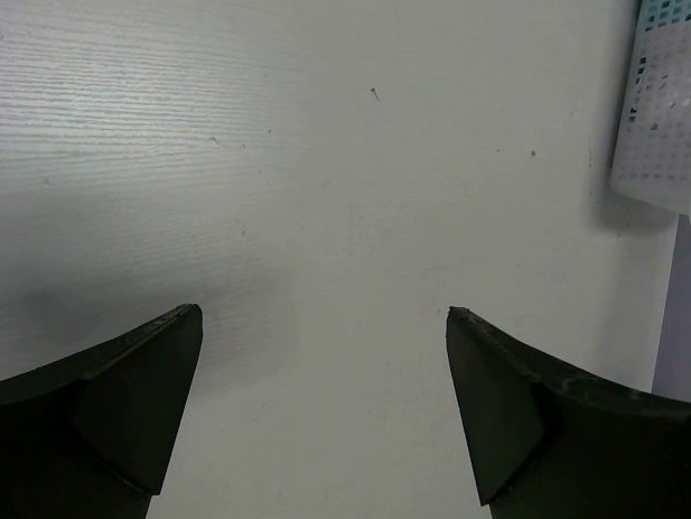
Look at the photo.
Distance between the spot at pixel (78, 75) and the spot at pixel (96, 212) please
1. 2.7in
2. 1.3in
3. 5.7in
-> 1.
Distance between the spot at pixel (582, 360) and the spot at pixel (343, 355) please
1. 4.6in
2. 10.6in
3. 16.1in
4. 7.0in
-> 3.
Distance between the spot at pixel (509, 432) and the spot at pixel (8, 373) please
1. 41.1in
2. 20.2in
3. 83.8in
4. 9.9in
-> 4.
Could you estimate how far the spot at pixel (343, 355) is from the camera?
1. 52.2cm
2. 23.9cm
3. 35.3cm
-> 3.
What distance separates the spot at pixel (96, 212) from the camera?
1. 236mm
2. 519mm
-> 1.
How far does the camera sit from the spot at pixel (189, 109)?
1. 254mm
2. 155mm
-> 1.
